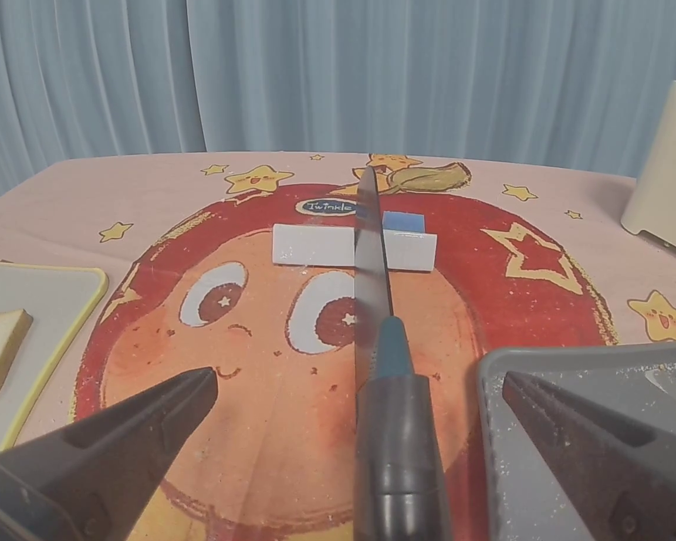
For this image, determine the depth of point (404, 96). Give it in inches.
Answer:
29.9 inches
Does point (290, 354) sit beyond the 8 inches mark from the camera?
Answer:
No
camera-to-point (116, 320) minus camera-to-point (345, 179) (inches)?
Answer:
-6.0 inches
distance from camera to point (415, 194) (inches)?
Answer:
12.1 inches
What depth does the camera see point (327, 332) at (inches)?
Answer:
7.0 inches
